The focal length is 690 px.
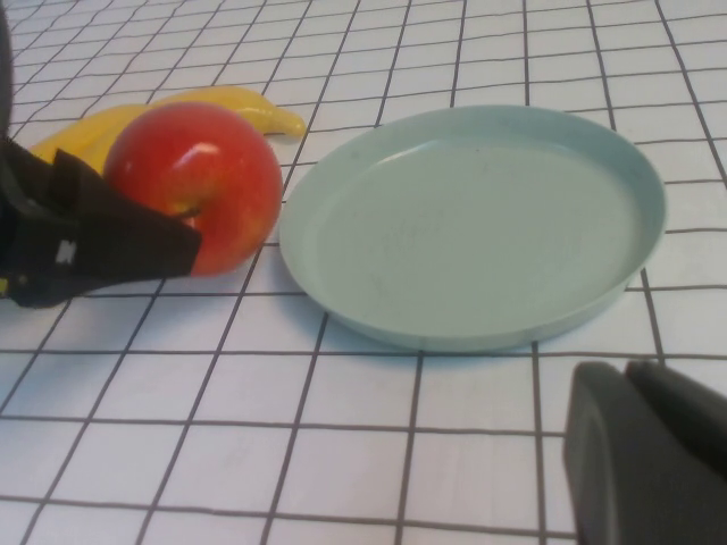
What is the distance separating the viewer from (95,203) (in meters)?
0.253

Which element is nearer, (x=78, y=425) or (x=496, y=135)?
(x=78, y=425)

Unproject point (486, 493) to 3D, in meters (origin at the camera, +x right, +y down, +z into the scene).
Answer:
(0.046, 0.075, 0.252)

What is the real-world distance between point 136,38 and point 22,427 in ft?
1.597

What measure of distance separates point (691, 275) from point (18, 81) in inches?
24.23

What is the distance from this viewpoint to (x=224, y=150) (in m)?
0.316

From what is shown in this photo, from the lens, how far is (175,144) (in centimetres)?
30.8

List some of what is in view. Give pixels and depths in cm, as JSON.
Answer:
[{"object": "blue-green plate", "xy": [477, 227], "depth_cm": 36.2}]

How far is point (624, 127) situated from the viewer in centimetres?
41.3

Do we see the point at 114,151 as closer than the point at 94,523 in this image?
No

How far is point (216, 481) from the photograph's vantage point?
277 mm

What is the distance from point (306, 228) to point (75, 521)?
186mm

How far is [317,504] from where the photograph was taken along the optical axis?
261 millimetres

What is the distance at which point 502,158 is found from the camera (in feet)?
1.314

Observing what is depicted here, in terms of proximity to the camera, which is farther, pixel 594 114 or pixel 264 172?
pixel 594 114

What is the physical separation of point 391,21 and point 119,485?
1.526 ft

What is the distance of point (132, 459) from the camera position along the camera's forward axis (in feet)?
0.964

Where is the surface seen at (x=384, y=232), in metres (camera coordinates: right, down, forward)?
(0.013, -0.030, 0.374)
